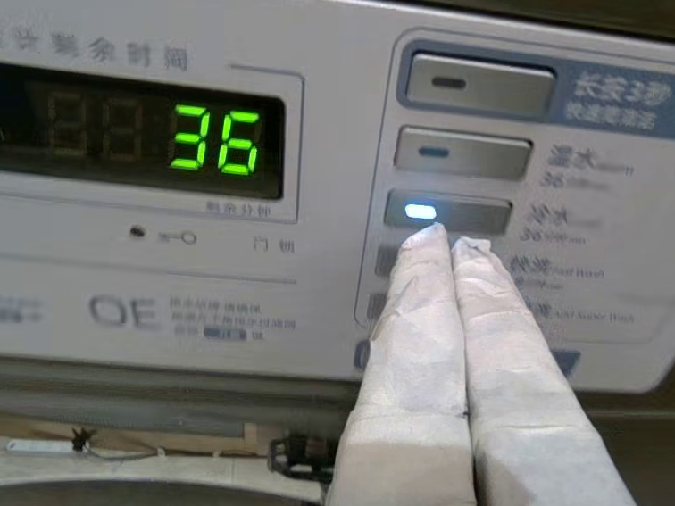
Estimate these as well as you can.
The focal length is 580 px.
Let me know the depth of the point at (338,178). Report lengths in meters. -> 0.123
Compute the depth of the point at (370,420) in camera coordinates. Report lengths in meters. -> 0.082
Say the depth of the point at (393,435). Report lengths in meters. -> 0.080
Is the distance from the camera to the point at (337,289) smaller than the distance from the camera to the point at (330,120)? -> no
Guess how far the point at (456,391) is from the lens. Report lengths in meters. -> 0.090
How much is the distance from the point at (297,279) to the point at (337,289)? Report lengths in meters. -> 0.010
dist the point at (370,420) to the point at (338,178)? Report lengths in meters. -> 0.057
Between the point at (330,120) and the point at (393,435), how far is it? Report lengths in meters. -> 0.063
